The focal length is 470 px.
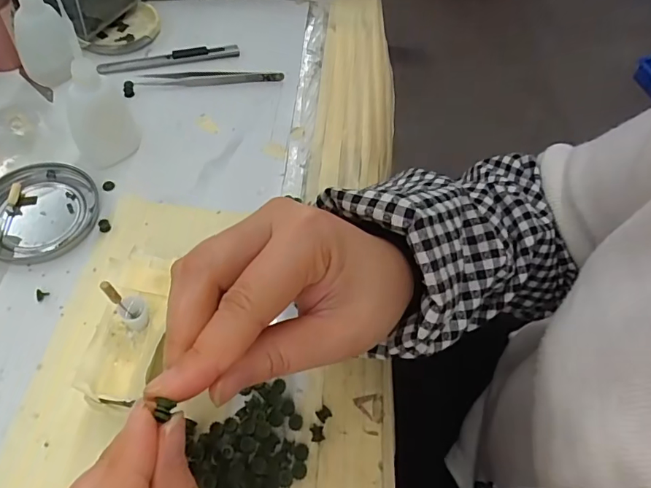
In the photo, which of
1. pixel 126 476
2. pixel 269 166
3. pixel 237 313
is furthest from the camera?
pixel 269 166

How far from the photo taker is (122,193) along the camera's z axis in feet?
1.079

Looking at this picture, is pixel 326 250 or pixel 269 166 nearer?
pixel 326 250

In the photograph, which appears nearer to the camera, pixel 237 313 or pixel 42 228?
pixel 237 313

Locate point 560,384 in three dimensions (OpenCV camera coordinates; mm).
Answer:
(113, 67, 250)

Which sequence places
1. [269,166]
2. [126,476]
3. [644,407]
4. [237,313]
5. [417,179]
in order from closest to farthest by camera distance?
[126,476]
[237,313]
[644,407]
[417,179]
[269,166]

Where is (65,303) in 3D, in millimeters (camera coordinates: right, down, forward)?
(-161, 36, 281)

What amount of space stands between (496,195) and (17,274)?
1.020ft

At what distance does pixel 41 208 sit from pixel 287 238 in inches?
8.96

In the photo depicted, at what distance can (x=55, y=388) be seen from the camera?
0.256 metres

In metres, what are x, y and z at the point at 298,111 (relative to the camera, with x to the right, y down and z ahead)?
(-0.025, -0.114, 0.396)

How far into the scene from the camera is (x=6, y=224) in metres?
0.306

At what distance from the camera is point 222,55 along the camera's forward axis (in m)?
0.419

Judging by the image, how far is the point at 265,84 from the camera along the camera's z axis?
0.412 meters

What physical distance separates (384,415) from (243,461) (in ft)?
0.271

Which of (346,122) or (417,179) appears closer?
(417,179)

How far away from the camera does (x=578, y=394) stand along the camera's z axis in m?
0.238

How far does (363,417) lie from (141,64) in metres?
0.341

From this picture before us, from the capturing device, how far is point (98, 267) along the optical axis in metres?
0.296

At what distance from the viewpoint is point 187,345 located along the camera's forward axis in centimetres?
17.1

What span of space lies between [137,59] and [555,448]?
41.8 cm

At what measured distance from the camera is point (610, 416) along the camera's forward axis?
0.723 feet

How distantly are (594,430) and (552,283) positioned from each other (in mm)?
132
